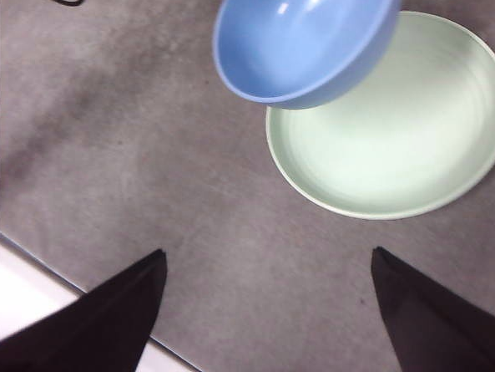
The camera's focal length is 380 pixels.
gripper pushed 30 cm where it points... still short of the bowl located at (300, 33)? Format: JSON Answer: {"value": false}
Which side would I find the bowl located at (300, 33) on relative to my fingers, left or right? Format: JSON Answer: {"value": "right"}
